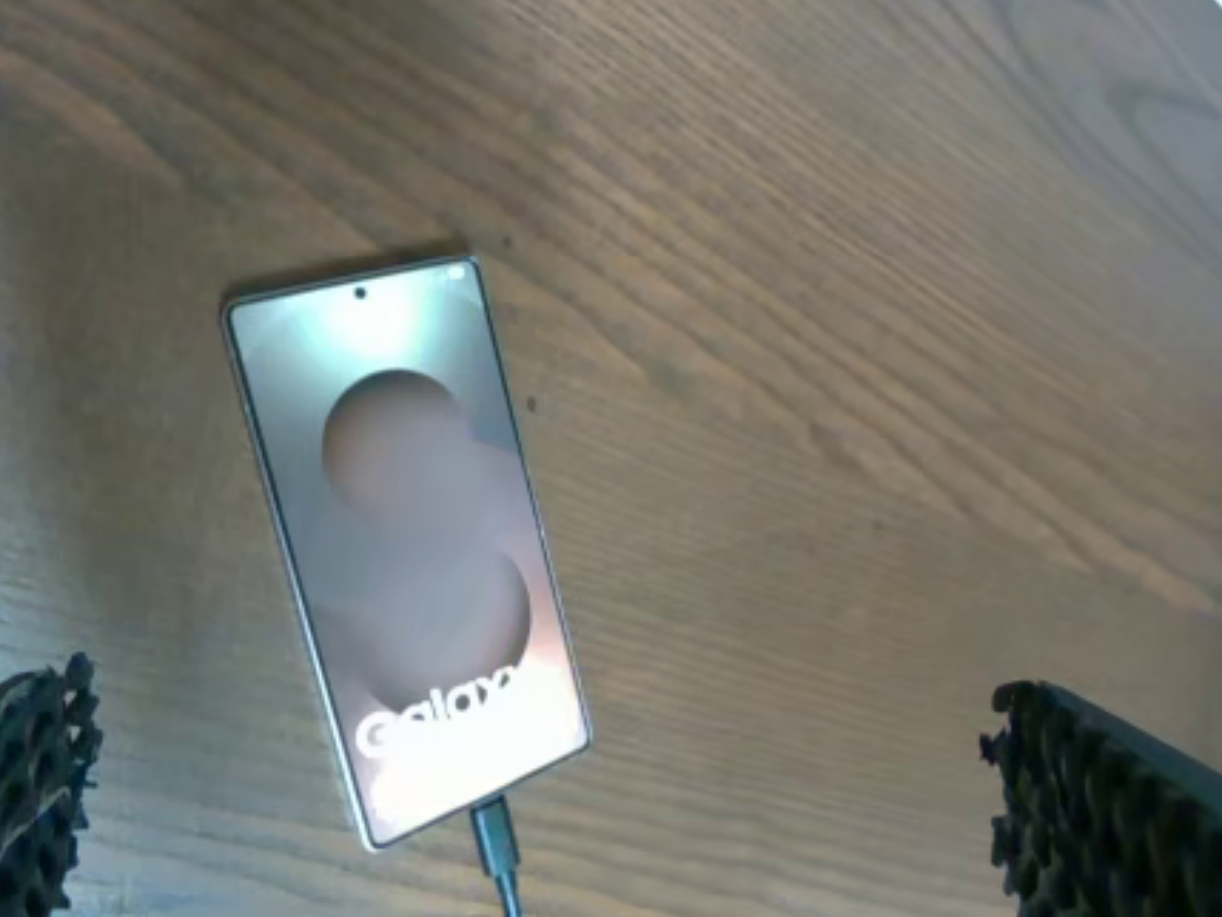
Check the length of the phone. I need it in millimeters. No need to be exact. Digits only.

161

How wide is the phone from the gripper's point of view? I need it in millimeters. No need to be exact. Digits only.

76

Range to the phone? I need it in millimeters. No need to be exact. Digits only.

265

